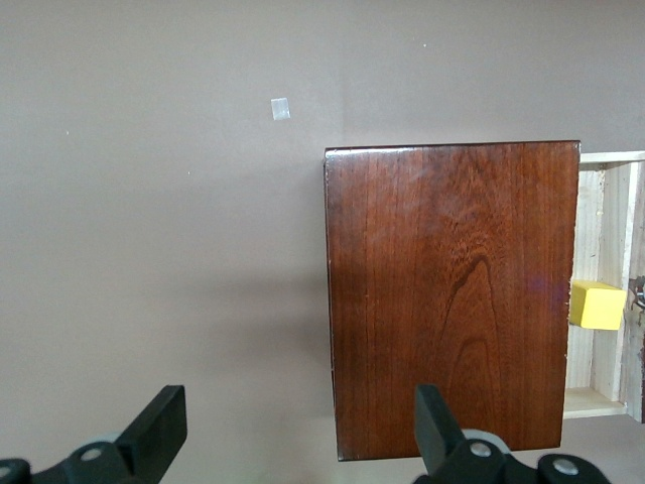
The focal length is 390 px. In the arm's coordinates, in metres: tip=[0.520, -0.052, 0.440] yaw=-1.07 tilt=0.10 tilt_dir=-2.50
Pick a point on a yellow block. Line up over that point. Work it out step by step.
Yellow block: at (597, 301)
Spot straight below the gripper: (314, 233)
Offset right in the picture ≈ 0.334 m
Offset up in the picture ≈ -0.065 m
Picture right, in the arm's axes = (cos(yaw), sin(yaw)) = (cos(-1.07), sin(-1.07)) = (0.480, -0.877)
Picture up, in the arm's axes = (-sin(yaw), cos(yaw)) = (0.877, 0.480)
Move = offset right * picture right + offset up * picture up = 0.334 * (0.480, -0.877) + (-0.065) * (0.877, 0.480) = (0.103, -0.324) m
Goal = tip + move = (0.520, -0.052) + (0.103, -0.324) = (0.623, -0.376) m
Length of the move = sqrt(0.103^2 + (-0.324)^2) = 0.340 m
Lined up to begin with (within 0.02 m)? 0.340 >= 0.02, so no
